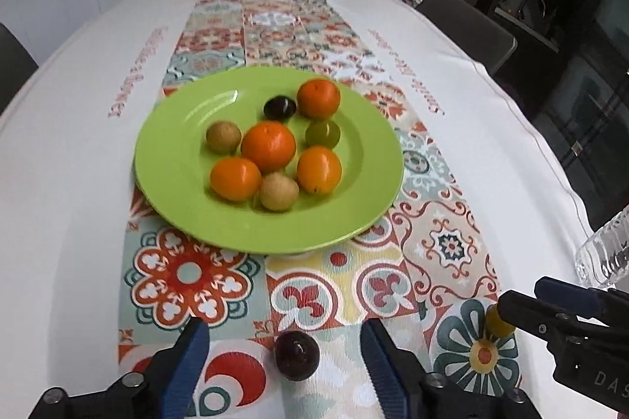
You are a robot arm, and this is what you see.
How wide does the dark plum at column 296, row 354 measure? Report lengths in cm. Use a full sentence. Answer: For the dark plum at column 296, row 354, the width is 2.4 centimeters.
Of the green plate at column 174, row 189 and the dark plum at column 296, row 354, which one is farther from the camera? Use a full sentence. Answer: For the dark plum at column 296, row 354 versus the green plate at column 174, row 189, the deeper object is the green plate.
